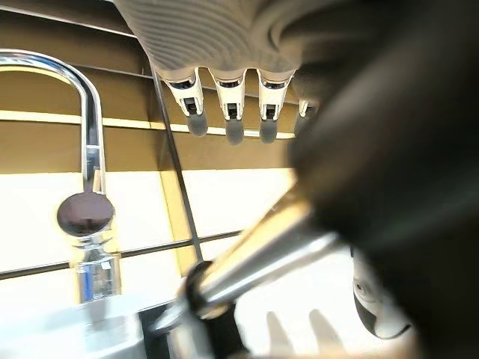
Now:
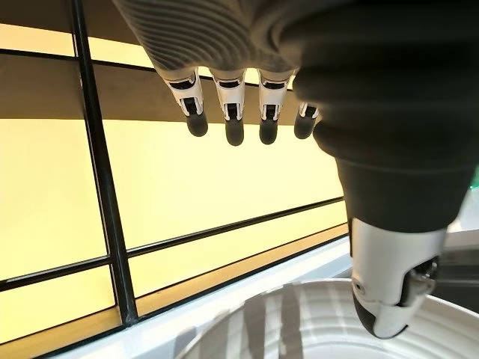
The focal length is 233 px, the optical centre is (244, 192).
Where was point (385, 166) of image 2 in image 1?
on the gripper
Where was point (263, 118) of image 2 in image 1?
on the gripper
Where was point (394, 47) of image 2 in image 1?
on the gripper
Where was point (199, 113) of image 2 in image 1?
on the gripper
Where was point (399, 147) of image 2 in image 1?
on the gripper
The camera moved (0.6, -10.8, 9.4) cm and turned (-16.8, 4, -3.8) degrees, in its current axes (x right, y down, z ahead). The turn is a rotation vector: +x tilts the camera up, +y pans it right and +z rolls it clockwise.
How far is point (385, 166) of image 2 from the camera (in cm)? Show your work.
In image 1: it moves with the camera, so can't triangulate
Estimated depth ≈ 5.8 cm
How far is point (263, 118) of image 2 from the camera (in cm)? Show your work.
In image 1: it moves with the camera, so can't triangulate
Estimated depth ≈ 17.3 cm
